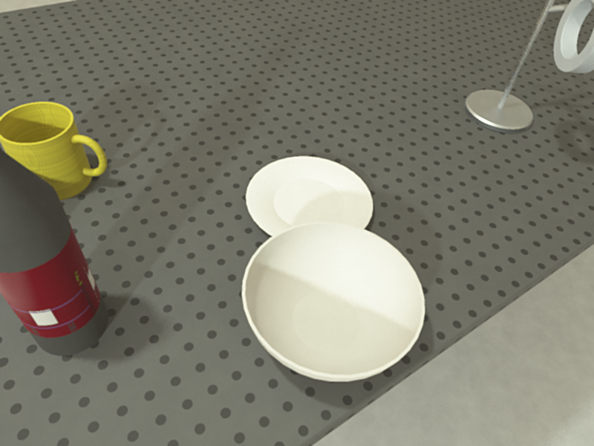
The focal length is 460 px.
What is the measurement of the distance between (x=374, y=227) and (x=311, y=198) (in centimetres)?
10.0

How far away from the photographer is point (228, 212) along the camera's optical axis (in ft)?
2.098

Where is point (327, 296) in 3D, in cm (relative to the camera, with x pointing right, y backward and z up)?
(3.6, -55.5, -8.9)

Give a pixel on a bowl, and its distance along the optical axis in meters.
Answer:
(333, 301), 0.551 meters

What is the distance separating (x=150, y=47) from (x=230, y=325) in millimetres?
651

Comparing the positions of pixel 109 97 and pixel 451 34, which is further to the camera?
pixel 451 34

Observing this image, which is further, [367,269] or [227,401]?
[367,269]

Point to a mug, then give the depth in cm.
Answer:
[53, 153], 57.7 cm

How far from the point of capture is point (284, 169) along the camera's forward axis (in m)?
0.691

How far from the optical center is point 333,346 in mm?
513

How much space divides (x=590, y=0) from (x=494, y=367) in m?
1.109

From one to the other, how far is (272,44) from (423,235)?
0.558 meters

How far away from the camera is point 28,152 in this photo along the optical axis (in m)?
0.562

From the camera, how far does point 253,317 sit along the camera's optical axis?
0.484m

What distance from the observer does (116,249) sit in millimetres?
582

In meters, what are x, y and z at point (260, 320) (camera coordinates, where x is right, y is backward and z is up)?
(-0.039, -0.498, -0.105)

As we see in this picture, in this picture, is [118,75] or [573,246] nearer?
[573,246]

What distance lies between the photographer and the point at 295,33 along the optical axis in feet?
3.310

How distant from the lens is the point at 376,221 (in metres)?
0.650

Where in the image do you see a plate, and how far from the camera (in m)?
(307, 195), 0.669 m
